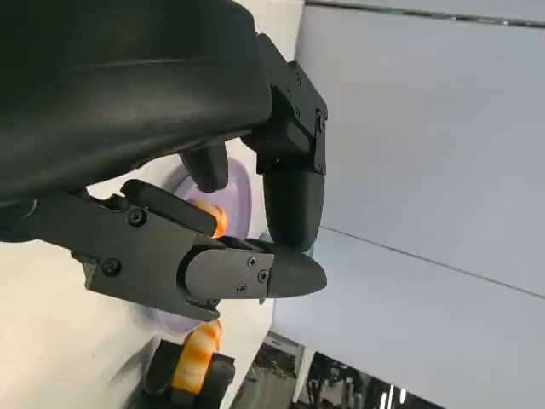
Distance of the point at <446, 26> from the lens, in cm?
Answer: Roughly 45.7 centimeters.
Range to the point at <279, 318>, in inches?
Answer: Around 38.7 inches.
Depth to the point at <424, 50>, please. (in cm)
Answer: It's about 48.4 centimeters away.
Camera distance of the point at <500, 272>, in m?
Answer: Its depth is about 0.606 meters.
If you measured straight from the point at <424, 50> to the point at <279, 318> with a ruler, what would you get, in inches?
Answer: The distance is about 30.6 inches.
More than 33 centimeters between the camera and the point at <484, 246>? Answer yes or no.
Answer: Yes.
